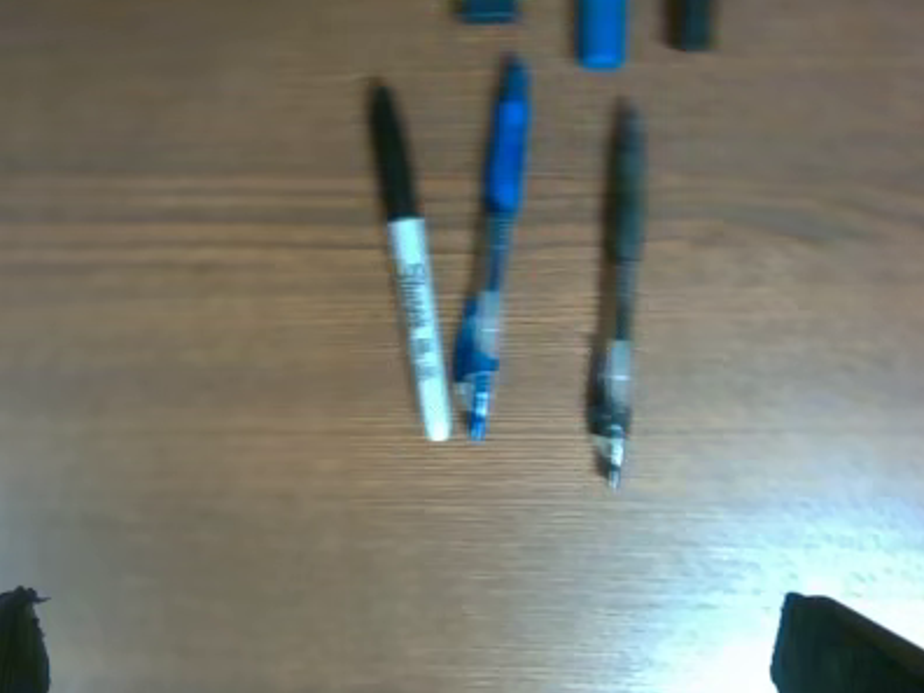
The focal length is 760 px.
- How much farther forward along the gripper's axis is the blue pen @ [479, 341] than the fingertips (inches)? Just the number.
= 7.8
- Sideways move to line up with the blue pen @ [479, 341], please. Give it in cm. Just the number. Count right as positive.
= 2.2
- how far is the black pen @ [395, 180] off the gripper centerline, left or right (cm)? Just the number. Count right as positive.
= -1.0
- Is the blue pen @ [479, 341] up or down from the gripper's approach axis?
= down
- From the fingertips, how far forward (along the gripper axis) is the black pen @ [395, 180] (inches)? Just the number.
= 8.6
